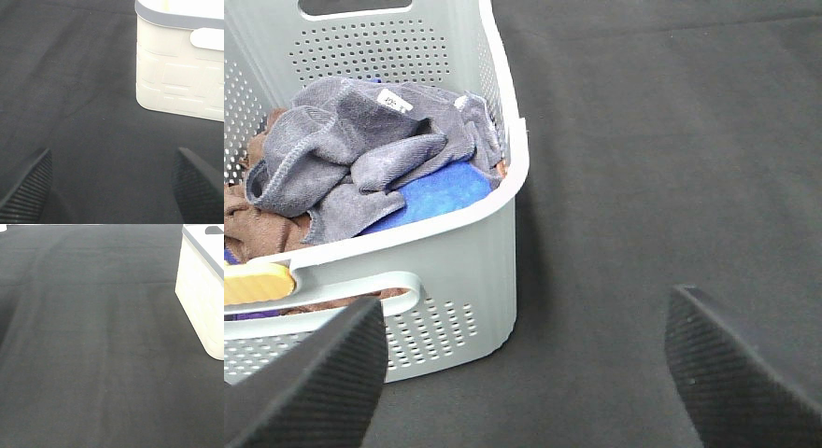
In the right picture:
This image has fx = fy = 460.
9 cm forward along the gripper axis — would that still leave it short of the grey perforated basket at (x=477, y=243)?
yes
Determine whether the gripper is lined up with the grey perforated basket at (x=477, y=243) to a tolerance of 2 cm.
no
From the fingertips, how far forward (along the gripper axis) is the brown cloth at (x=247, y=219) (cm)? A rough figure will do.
The brown cloth at (x=247, y=219) is 25 cm ahead.
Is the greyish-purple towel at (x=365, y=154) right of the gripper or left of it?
My answer: left.
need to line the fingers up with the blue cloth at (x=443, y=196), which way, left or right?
Left, judging by the image.
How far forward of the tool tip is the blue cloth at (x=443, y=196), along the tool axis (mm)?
275 mm from the fingertips.
